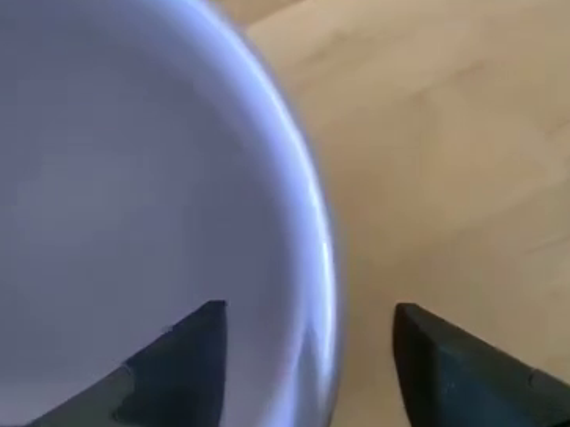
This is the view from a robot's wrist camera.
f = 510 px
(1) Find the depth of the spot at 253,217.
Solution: Roughly 127 millimetres from the viewpoint.
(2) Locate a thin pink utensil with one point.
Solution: I don't see any thin pink utensil in this image.
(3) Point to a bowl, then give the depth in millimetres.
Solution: 2,204, 139 millimetres
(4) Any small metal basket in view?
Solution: Nope
